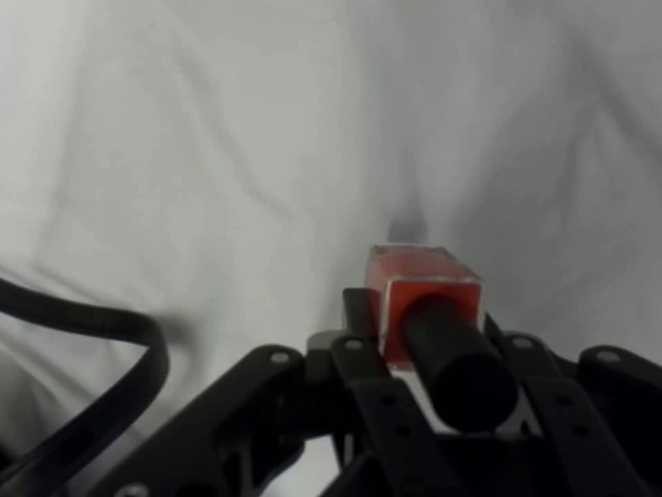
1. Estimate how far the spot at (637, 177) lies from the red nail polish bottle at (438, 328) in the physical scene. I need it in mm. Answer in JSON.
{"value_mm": 136}
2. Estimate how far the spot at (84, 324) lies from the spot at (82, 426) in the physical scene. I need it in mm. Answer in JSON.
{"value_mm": 87}
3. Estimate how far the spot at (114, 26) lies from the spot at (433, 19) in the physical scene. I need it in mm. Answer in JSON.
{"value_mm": 139}
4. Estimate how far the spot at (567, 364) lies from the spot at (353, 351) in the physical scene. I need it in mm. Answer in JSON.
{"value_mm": 55}
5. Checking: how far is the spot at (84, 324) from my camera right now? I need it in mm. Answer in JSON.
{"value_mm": 239}
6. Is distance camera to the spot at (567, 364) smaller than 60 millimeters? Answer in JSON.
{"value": false}
